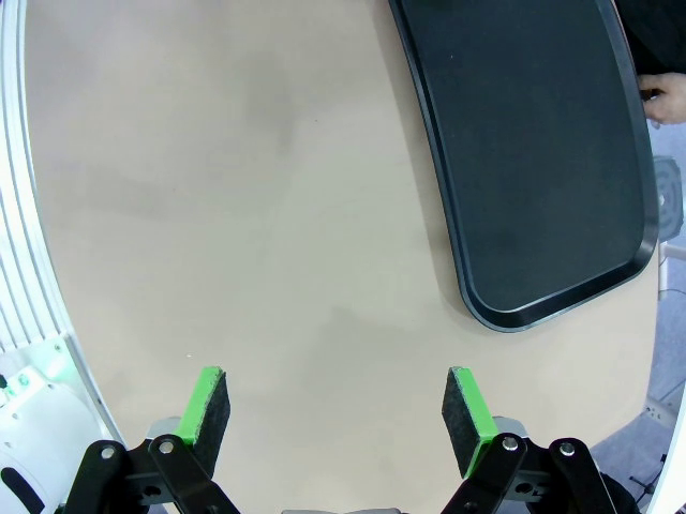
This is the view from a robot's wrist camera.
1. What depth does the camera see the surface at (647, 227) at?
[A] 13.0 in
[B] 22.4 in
[A] 13.0 in
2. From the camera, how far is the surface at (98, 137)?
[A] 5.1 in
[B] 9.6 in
[B] 9.6 in
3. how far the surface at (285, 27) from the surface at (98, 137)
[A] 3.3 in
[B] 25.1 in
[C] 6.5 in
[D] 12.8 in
[C] 6.5 in
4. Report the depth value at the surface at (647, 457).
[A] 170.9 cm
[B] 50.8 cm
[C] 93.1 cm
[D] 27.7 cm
[A] 170.9 cm
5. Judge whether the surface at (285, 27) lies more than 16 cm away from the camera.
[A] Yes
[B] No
[A] Yes
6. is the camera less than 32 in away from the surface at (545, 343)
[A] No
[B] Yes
[B] Yes
